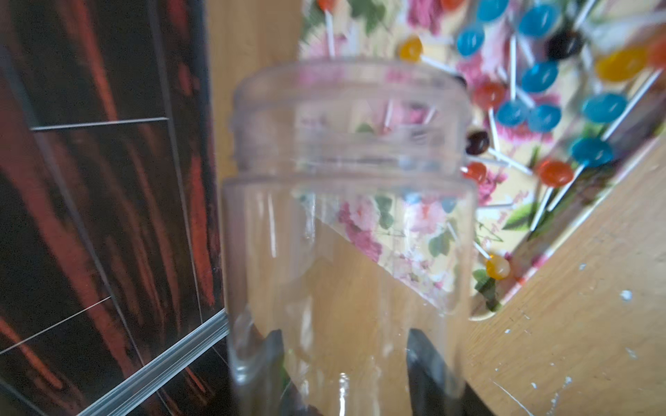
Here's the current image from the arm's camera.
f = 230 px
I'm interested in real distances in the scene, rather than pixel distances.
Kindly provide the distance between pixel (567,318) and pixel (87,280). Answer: around 477mm
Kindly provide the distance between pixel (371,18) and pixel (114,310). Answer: around 453mm
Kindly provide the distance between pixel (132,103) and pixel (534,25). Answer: around 341mm
